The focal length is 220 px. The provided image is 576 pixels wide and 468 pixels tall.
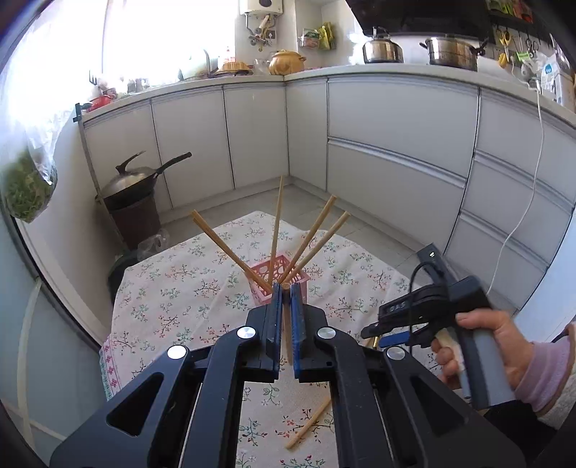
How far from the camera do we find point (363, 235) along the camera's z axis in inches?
40.62

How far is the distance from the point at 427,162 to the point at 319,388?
0.790 metres

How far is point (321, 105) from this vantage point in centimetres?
100.3

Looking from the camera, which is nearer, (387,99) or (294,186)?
(387,99)

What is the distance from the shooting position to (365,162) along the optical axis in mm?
931

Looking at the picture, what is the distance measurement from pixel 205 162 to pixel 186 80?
2.334 feet

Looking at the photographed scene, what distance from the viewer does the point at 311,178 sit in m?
1.333

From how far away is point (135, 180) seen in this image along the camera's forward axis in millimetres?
743

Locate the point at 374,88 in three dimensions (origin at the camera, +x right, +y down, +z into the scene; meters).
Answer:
(0.353, -0.604, 0.712)

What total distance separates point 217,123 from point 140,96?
1.576 ft

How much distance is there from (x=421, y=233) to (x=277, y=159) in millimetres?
1006

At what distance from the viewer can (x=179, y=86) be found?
860 millimetres

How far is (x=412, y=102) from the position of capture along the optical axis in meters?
0.609

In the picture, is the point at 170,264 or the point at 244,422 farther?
the point at 170,264

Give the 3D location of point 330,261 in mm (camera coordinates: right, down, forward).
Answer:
(94, 57, 492)

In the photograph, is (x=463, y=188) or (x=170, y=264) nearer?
(x=170, y=264)

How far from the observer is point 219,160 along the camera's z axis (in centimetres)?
120.5

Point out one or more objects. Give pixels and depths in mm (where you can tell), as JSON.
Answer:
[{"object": "pink holder", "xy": [279, 266]}, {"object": "wok", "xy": [133, 180], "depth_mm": 739}, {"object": "white cable", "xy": [535, 173]}, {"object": "single wooden chopstick", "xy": [287, 324]}]
